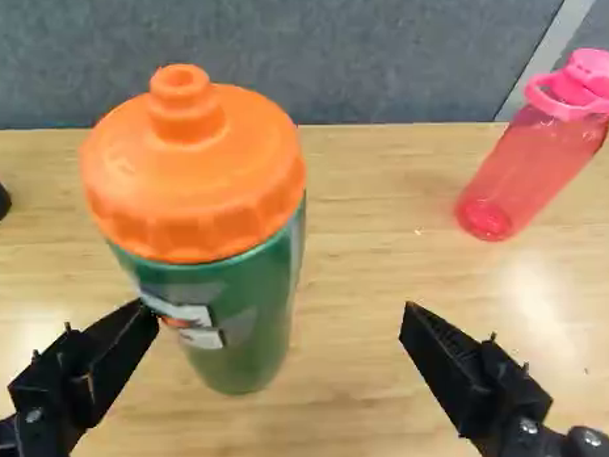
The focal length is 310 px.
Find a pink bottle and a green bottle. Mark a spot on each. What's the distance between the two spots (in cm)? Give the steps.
Pink bottle: pixel (553, 137), depth ≈ 22.5 cm
Green bottle: pixel (192, 164), depth ≈ 7.8 cm
Difference in the image plane ≈ 22.8 cm
Depth difference = 22.5 - 7.8 = 14.7 cm
Straight-line distance = √(difference in the image plane² + depth difference²) = √(22.8² + 14.7²) = 27.1 cm
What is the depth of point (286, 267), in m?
0.110
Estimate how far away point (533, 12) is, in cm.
36.9
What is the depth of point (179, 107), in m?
0.077
